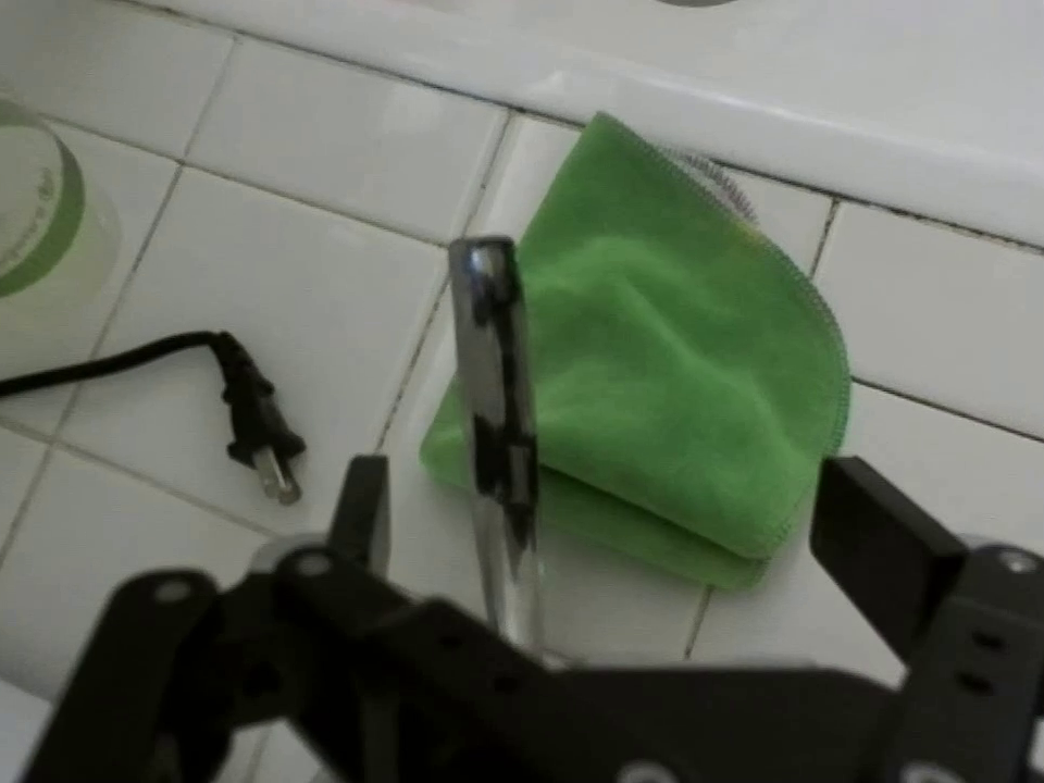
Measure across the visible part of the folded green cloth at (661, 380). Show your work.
Physical size ~ 12.0 cm
Opposite edges: (588, 539), (745, 201)
Size in the image = sqrt((745 - 588)**2 + (539 - 201)**2) = 373 px
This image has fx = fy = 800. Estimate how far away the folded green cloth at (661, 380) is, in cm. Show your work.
Depth = focal length * physical size / size in the image = 800 * 12.0 / 373 = 25.7 cm
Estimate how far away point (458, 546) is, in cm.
25.6
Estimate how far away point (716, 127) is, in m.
0.27
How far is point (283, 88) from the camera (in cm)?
29.9
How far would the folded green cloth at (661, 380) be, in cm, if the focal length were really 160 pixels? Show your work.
Depth = focal length * physical size / size in the image = 160 * 12.0 / 373 = 5.1 cm
